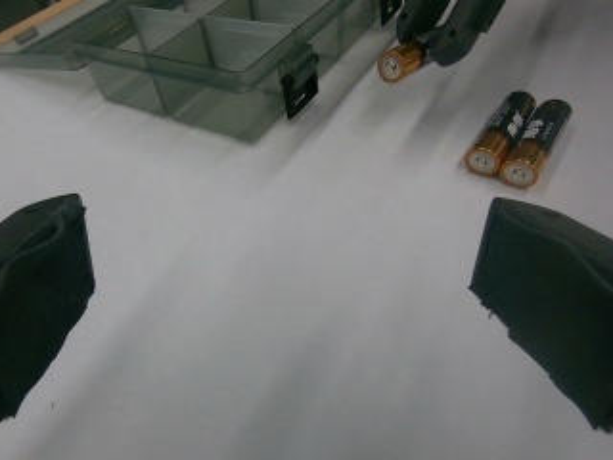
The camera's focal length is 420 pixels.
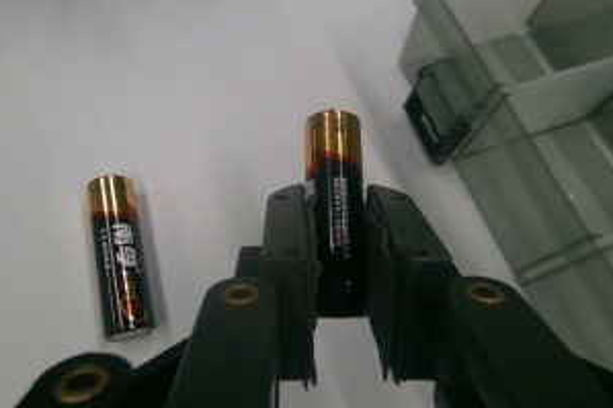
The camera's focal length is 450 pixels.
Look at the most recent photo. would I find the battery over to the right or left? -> left
